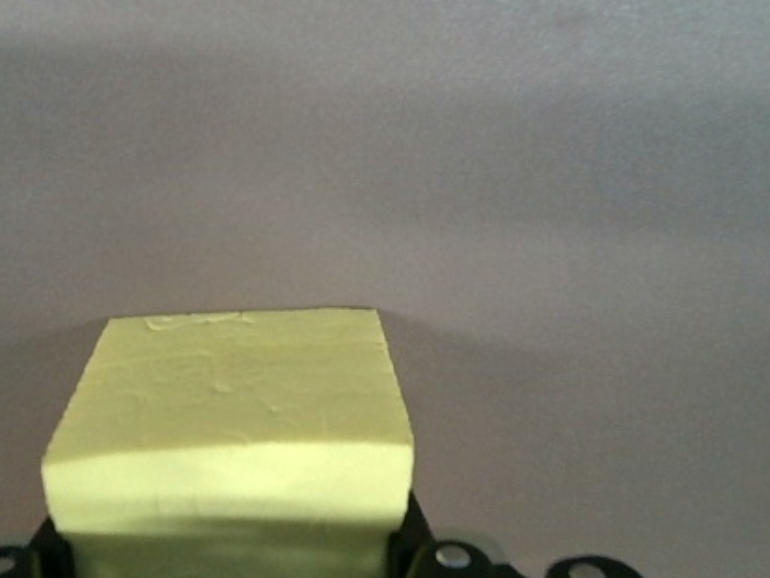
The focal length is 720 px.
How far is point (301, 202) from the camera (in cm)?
16.7
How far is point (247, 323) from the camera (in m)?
0.167
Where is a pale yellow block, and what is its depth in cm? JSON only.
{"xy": [226, 465], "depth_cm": 11.8}
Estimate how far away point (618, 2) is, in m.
0.156
